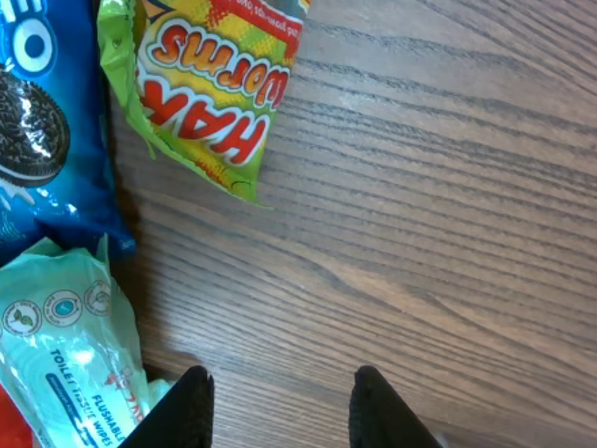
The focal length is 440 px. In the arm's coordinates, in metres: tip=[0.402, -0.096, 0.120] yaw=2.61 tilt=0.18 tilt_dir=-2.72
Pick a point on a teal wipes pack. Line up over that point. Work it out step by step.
Teal wipes pack: at (41, 306)
Going straight down, the gripper lands at: (248, 223)
Offset right in the image ≈ -0.083 m
Offset up in the image ≈ -0.019 m
Image right, in the arm's axes = (cos(yaw), sin(yaw)) = (cos(2.61), sin(2.61)) = (-0.862, 0.507)
Image up, in the arm's axes = (-sin(yaw), cos(yaw)) = (-0.507, -0.862)
Move = offset right × image right + offset up × image up = -0.083 × (-0.862, 0.507) + (-0.019) × (-0.507, -0.862) = (0.081, -0.026) m
New position = tip + move = (0.402, -0.096) + (0.081, -0.026) = (0.483, -0.122) m
Distance to move = √(0.081² + (-0.026)²) = 0.085 m
Lined up before the move (within 0.02 m)? 0.085 ≥ 0.02, so no
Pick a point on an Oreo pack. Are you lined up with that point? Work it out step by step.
Oreo pack: at (26, 29)
Going straight down, the gripper lands at: (248, 223)
Offset right in the image ≈ -0.077 m
Offset up in the image ≈ 0.082 m
Image right, in the arm's axes = (cos(yaw), sin(yaw)) = (cos(2.61), sin(2.61)) = (-0.862, 0.507)
Image up, in the arm's axes = (-sin(yaw), cos(yaw)) = (-0.507, -0.862)
Move = offset right × image right + offset up × image up = -0.077 × (-0.862, 0.507) + 0.082 × (-0.507, -0.862) = (0.025, -0.110) m
New position = tip + move = (0.402, -0.096) + (0.025, -0.110) = (0.427, -0.206) m
Distance to move = √(0.025² + (-0.110)²) = 0.113 m
Lined up (within 0.02 m)? 0.113 ≥ 0.02, so no
